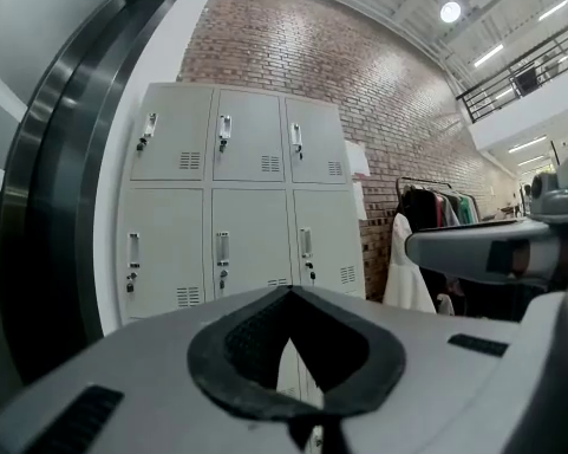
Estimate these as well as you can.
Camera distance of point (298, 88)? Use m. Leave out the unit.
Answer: 1.162
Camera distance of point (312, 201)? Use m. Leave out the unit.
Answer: 0.663
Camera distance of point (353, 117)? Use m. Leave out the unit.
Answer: 1.302
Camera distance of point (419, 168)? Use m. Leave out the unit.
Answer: 1.542
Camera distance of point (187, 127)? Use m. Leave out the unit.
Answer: 0.536
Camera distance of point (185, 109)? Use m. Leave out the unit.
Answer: 0.535
